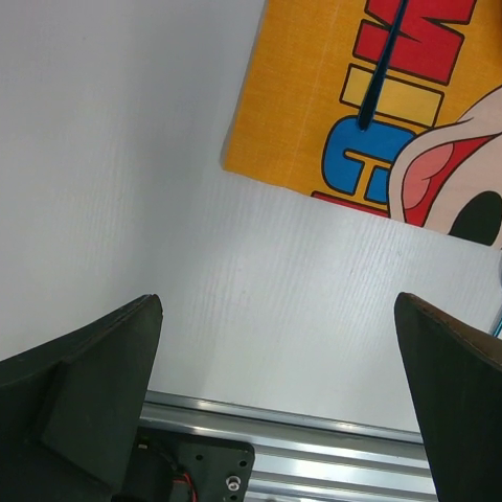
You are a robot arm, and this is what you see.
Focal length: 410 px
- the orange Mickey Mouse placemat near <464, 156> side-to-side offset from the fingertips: Right: 14.4 cm
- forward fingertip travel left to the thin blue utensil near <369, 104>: 19.1 cm
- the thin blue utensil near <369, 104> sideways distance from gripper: Right: 6.6 cm
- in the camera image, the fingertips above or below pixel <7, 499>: Above
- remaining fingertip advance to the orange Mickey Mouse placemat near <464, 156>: 17.7 cm
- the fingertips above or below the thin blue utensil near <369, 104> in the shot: Below
